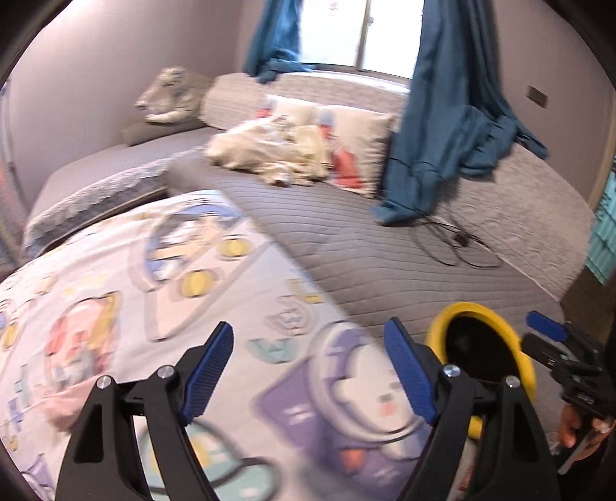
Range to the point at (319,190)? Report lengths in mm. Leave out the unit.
874

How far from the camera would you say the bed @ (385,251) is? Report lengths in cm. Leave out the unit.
63.6

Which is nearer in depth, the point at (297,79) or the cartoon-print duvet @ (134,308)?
cartoon-print duvet @ (134,308)

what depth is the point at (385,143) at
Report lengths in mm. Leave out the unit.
841

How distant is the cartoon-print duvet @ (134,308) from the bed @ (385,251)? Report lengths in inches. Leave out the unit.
23.5

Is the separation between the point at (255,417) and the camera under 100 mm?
No.

